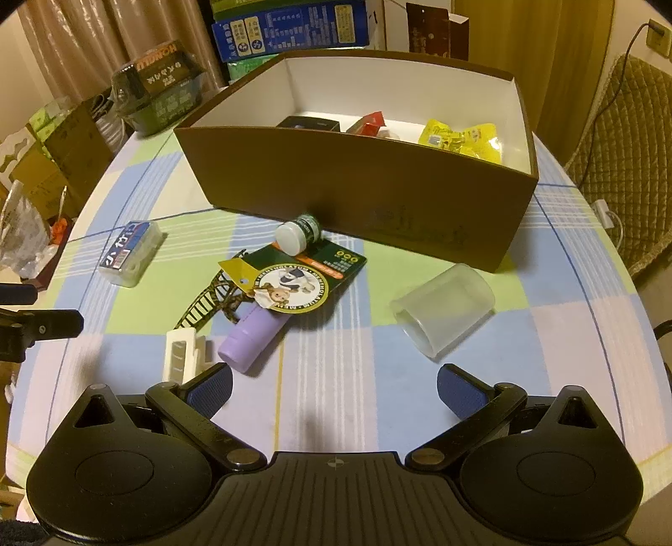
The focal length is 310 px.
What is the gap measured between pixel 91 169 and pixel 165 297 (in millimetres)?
1230

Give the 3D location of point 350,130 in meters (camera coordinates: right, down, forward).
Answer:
(0.021, -0.227, 0.406)

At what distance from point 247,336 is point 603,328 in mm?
353

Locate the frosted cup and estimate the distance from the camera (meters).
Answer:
(442, 309), 0.248 meters

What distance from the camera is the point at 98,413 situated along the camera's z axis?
0.07 metres

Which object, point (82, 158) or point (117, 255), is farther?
point (82, 158)

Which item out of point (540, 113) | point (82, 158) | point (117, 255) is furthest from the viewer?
point (82, 158)

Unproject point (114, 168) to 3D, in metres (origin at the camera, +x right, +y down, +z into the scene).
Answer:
(-0.472, -0.260, 0.510)

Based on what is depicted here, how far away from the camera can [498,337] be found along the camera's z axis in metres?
0.25

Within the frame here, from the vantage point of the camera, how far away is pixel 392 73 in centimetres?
37.8

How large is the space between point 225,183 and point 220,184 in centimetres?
1.0

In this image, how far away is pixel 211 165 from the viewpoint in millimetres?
316

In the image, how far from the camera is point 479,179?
0.686ft

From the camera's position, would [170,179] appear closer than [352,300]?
No

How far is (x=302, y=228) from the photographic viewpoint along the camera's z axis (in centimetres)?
30.4

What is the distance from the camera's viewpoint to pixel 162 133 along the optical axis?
0.54m

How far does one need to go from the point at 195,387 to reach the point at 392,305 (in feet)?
0.71

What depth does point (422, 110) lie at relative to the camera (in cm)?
41.3
